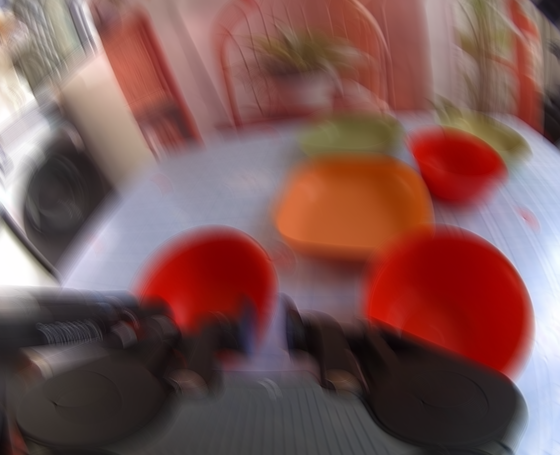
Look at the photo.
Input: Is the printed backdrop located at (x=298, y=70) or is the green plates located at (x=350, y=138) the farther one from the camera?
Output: the printed backdrop
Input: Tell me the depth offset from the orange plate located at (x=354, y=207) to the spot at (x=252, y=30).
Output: ~19.5 cm
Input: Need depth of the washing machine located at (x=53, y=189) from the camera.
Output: ~97.5 cm
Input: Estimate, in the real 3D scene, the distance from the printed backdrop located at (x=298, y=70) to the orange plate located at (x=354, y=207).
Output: ~45.6 cm
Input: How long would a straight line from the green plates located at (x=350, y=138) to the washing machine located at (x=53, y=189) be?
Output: ~135.9 cm
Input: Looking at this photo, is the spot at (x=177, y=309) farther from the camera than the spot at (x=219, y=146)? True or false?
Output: false
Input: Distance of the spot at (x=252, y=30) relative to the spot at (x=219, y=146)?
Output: ~30.9 cm
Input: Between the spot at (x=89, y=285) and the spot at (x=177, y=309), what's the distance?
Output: ~20.1 cm
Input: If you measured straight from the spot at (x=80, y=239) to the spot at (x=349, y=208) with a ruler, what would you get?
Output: ~134.7 cm
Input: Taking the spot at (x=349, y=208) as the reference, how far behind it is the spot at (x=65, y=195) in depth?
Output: ~79.3 cm
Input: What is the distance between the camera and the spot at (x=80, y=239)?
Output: ~110.8 cm
